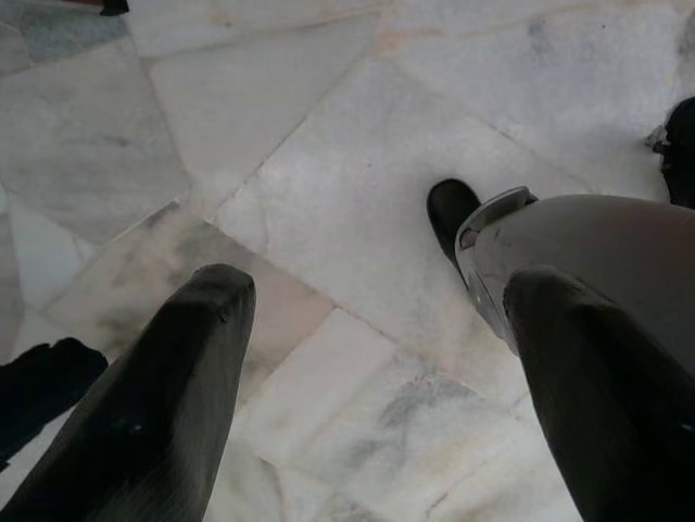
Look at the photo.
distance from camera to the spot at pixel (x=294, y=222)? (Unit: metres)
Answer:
0.631
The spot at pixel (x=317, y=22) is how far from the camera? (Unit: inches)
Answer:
22.5
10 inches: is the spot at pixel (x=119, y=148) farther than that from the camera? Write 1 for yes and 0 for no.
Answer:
1
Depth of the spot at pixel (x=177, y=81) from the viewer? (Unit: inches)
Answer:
24.1
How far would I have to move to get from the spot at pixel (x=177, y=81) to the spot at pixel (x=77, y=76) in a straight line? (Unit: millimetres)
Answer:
157
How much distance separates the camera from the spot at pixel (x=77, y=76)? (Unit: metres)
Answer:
0.632
